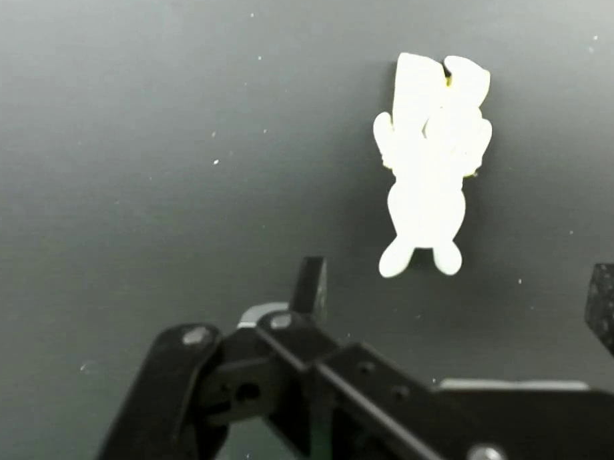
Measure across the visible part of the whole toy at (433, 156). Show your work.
Actual span ≈ 9.6 cm
Endpoints: (430, 58), (438, 269)
Span in pixels = √((438 - 430)² + (269 - 58)²) = 211 px
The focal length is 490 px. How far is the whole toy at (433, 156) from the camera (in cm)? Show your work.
Depth = focal length · actual span / span in pixels = 490 · 9.6 / 211 = 22.3 cm
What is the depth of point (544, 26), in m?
0.21
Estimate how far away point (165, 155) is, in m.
0.23
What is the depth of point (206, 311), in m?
0.26
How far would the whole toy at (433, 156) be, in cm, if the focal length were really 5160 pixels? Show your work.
Depth = focal length · actual span / span in pixels = 5160 · 9.6 / 211 = 234.8 cm
